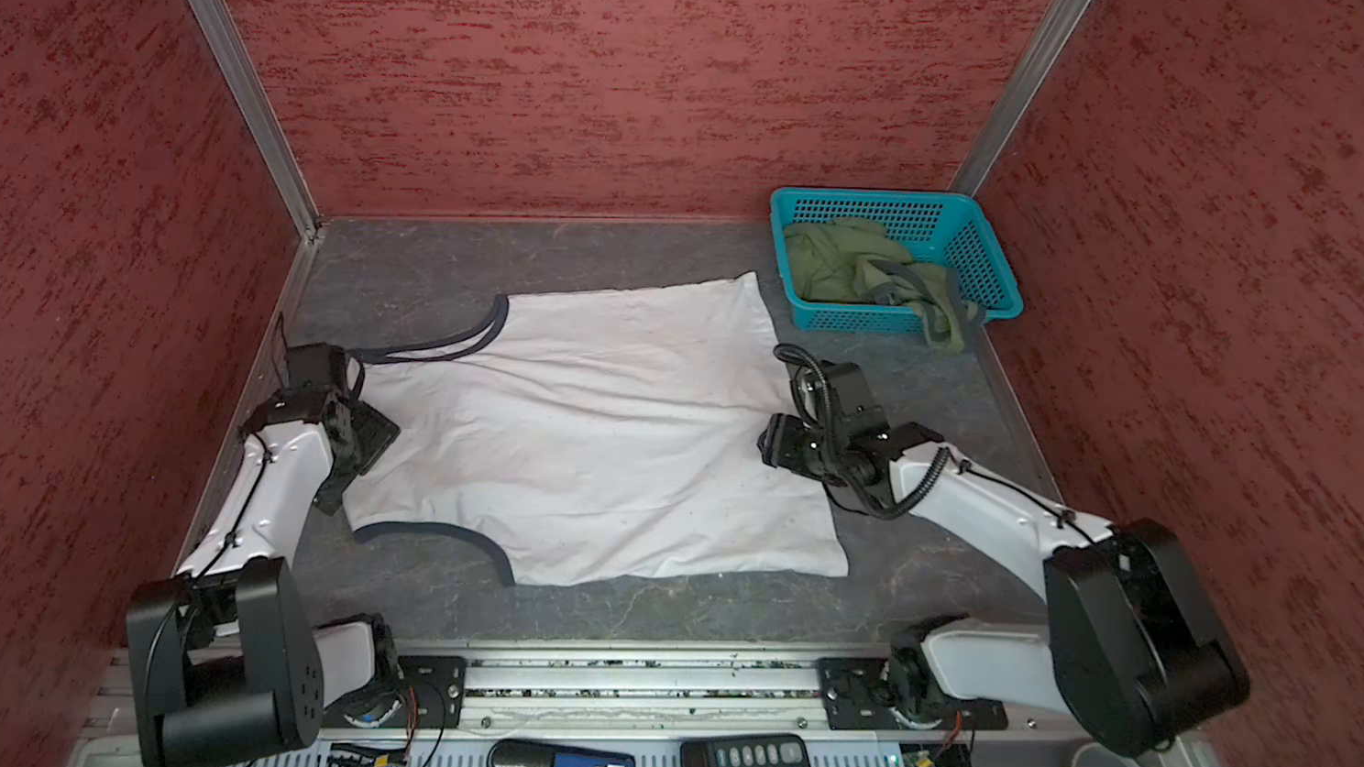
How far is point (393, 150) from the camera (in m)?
1.15
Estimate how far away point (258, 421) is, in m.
0.60
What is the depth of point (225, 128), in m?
1.01
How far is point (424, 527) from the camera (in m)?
0.87
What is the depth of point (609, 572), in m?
0.83
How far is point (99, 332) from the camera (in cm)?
74.8
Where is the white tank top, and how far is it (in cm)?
(610, 435), 96.2 cm
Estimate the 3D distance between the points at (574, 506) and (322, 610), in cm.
33.3
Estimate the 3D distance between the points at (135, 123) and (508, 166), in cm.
54.9
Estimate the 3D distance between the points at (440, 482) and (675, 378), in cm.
37.9
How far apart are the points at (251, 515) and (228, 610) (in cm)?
6.4
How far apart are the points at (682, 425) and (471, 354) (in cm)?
34.2
